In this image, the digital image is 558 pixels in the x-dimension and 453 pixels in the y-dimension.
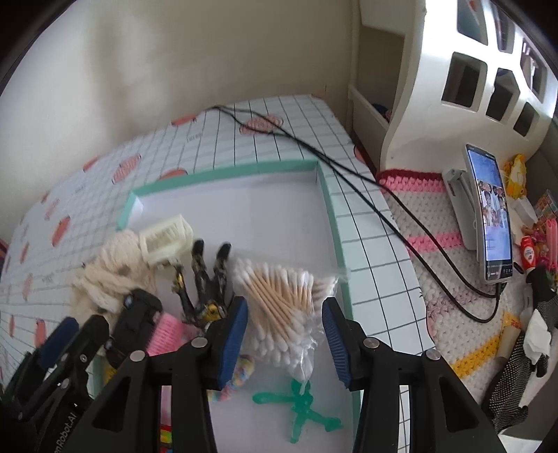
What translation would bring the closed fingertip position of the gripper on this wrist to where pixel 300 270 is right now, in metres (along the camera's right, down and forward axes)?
(0.011, -0.020, 0.012)

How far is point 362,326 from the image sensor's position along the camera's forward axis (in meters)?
0.159

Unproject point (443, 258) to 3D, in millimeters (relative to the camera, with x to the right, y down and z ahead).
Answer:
(172, 14, 183)

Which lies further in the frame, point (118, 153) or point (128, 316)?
point (118, 153)

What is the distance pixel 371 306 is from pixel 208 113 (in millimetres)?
428

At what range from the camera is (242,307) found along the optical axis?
4.19 inches

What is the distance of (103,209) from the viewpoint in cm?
25.6

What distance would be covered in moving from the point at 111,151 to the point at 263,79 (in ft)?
1.288

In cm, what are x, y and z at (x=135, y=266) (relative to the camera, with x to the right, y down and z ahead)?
(-13.7, 1.9, 16.6)

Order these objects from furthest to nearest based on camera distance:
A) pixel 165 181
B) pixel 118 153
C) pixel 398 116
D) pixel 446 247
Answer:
pixel 118 153 → pixel 165 181 → pixel 446 247 → pixel 398 116

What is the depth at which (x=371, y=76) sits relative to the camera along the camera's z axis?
0.328m

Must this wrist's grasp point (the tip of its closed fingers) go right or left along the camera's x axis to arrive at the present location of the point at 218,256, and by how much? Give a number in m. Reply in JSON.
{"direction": "left", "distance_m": 0.056}

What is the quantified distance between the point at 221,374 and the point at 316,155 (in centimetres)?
26.2

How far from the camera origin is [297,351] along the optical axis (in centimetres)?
11.4

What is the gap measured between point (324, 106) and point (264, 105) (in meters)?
0.111

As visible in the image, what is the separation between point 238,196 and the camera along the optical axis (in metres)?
0.227

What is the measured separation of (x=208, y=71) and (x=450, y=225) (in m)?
0.513

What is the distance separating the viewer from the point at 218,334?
0.261ft

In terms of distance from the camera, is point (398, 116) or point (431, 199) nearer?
point (398, 116)

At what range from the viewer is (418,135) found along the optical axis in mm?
185

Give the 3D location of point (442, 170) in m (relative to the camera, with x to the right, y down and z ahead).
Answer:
(0.217, -0.102, 0.220)

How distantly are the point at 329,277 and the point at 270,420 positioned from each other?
12.2cm

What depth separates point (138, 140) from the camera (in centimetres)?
34.4

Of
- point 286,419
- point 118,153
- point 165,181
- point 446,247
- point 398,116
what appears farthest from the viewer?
point 118,153

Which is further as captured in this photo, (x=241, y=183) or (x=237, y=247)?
(x=241, y=183)

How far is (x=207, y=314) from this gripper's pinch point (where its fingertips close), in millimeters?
56

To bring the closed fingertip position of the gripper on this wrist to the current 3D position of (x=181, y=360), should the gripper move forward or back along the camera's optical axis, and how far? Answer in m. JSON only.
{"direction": "back", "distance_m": 0.069}
